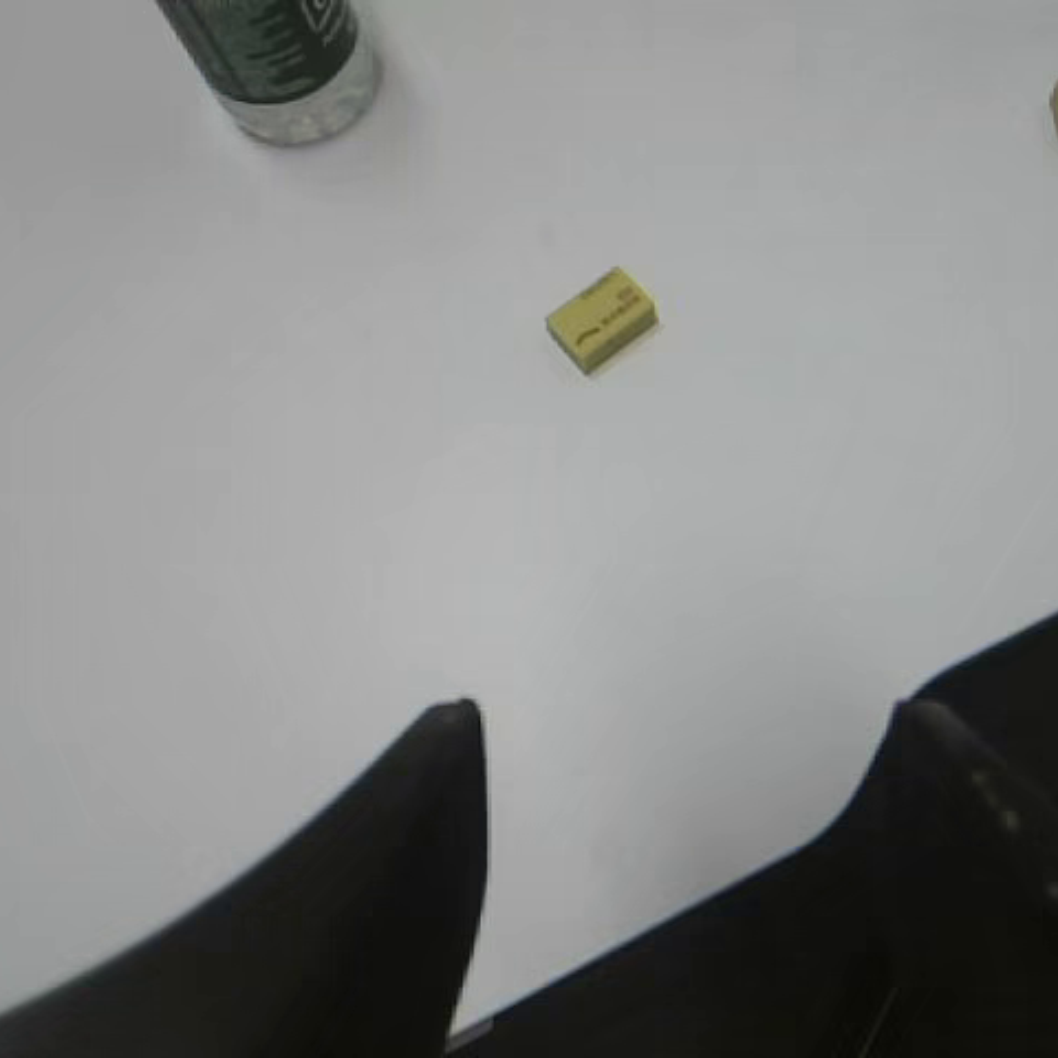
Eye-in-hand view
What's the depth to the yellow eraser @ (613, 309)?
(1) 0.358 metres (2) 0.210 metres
(1)
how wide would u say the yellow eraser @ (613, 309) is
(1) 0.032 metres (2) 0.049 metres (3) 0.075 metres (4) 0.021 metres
(1)
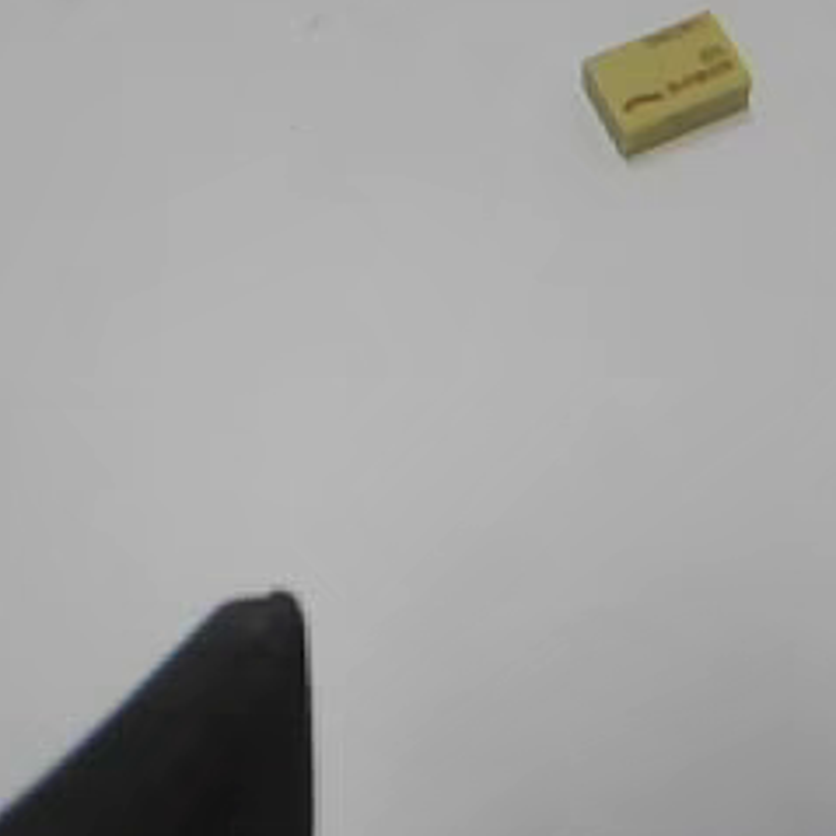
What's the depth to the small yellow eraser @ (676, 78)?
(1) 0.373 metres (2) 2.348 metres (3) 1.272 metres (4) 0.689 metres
(1)
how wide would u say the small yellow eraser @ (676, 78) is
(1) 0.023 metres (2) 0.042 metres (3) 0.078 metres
(1)
